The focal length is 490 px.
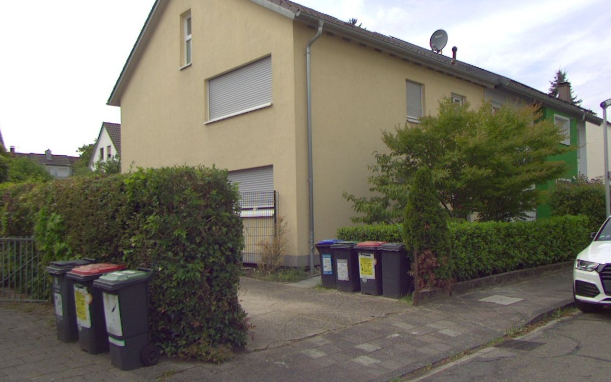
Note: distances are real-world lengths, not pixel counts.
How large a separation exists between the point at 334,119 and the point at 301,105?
1156mm

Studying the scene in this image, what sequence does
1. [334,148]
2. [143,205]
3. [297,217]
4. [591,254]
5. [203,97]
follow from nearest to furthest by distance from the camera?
[143,205]
[591,254]
[297,217]
[334,148]
[203,97]

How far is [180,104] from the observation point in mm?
15241

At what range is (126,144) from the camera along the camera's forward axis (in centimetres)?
1788

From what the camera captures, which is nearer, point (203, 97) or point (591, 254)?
point (591, 254)

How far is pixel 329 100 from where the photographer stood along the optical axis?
12.4 metres

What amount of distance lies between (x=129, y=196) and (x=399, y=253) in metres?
4.88

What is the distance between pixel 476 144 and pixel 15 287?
30.6 feet

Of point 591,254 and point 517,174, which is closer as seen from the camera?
point 591,254

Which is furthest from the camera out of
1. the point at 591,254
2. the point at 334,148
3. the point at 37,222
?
the point at 334,148

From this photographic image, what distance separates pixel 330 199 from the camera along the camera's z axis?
40.4 feet

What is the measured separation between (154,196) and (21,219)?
5.20 meters

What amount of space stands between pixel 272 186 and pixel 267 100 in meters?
2.09

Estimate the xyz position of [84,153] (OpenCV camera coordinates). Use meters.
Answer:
(-24.23, -3.94, 52.49)

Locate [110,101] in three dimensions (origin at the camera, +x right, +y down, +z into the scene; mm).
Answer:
(-7411, -3271, 18298)

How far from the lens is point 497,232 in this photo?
10.1m

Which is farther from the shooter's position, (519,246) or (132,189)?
(519,246)

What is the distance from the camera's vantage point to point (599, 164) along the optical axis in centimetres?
3171

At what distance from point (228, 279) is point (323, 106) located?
473 centimetres

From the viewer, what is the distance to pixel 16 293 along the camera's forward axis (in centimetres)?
874

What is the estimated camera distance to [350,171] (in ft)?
42.3

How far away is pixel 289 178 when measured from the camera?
11.7 metres

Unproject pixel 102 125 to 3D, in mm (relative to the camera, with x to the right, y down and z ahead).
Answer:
(-19989, -6286, 47455)
